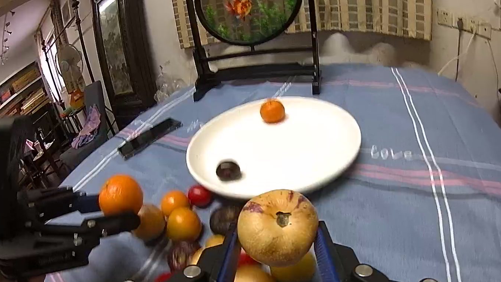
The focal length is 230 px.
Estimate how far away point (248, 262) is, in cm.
18.6
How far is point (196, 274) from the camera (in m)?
0.071
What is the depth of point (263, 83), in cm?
61.0
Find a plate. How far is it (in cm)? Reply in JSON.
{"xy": [304, 147], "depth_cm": 33.7}
